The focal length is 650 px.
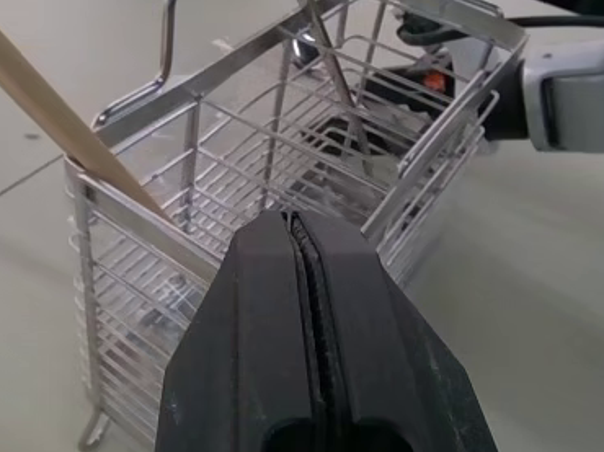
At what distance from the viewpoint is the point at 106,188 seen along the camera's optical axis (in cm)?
16.9

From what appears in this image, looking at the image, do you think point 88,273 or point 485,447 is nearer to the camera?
point 485,447

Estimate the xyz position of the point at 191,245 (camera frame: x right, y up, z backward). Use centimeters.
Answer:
(-2.8, -0.5, -16.0)

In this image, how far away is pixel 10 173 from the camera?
0.363 m

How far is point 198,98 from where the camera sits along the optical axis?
8.87 inches

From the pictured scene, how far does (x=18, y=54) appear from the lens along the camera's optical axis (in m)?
0.149

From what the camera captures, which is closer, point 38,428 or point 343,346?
point 343,346

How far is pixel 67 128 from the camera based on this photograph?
0.531 feet

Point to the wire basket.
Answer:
(263, 180)

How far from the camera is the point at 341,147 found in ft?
1.152

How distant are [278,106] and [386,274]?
0.233 meters

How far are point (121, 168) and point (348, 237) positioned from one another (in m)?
0.112

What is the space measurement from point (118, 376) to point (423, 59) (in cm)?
20.9

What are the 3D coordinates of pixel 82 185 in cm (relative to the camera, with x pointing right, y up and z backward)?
(-6.0, 1.1, -17.1)

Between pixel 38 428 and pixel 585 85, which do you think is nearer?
pixel 38 428

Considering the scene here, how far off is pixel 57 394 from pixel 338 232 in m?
0.230

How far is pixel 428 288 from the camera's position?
364 mm

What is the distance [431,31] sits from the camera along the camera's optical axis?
0.319m
